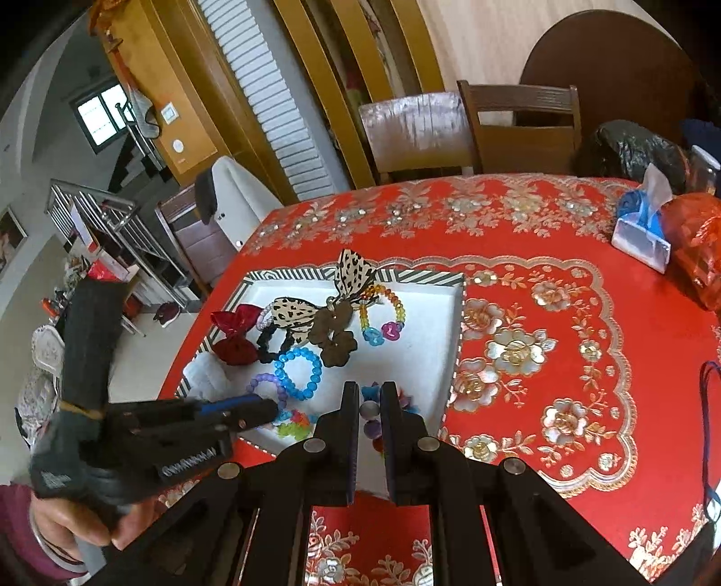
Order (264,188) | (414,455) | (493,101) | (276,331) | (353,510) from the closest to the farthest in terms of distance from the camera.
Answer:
(414,455), (353,510), (276,331), (493,101), (264,188)

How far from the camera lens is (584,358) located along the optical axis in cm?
21.1

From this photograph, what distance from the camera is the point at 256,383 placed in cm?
31.3

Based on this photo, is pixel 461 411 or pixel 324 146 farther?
pixel 324 146

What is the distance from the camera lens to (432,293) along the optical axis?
312mm

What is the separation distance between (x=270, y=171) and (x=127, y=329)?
243.6 cm

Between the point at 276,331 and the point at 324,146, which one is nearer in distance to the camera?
the point at 276,331

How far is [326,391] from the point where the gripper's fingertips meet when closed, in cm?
16.1

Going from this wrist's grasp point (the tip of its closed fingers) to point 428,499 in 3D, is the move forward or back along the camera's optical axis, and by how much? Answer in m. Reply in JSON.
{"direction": "back", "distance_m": 0.066}

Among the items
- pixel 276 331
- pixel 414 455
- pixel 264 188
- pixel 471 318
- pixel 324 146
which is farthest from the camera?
pixel 324 146

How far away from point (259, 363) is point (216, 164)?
740mm

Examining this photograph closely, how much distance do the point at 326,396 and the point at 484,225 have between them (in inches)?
12.67

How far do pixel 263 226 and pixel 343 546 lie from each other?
628 mm

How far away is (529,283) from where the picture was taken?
0.28m

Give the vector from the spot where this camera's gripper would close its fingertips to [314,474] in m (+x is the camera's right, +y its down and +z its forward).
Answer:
(-0.015, 0.007, -0.060)

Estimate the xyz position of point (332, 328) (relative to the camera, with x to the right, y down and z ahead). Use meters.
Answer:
(-0.034, 0.009, 0.300)

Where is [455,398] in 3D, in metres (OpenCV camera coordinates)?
(0.084, 0.072, 0.239)

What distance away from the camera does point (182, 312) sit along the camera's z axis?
6.489ft

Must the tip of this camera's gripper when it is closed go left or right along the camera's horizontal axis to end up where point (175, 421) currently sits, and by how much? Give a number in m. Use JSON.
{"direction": "left", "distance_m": 0.135}

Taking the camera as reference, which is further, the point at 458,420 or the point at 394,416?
the point at 458,420

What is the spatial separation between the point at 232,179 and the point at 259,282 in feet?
1.79

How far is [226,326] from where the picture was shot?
35.7 centimetres

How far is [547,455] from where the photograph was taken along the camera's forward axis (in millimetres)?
177

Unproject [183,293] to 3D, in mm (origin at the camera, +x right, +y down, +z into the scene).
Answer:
(-1509, -222, 1970)

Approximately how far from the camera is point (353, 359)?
29.5cm

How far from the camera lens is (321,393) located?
0.922 feet

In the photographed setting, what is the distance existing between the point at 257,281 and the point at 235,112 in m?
0.87
